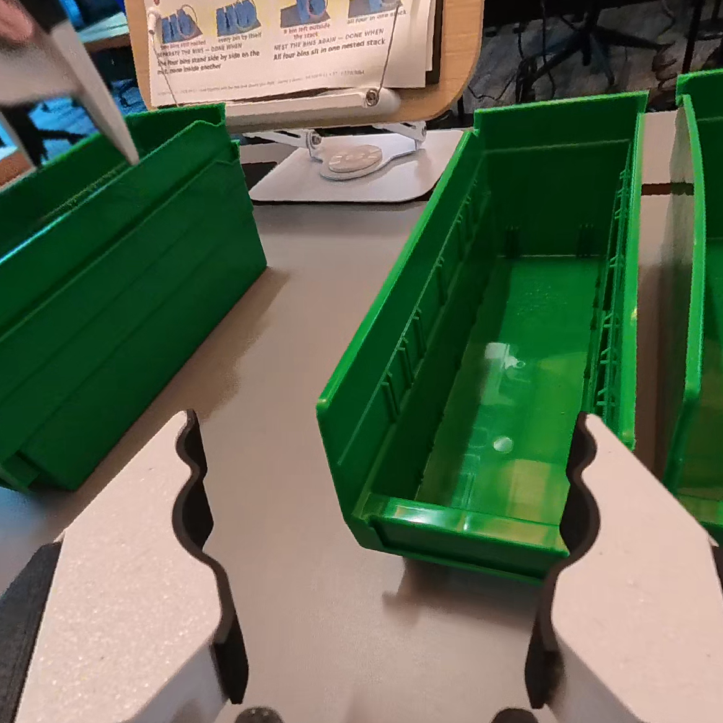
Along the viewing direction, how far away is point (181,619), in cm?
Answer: 6.7 centimetres
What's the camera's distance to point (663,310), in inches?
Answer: 12.7 inches
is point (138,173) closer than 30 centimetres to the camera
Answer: no
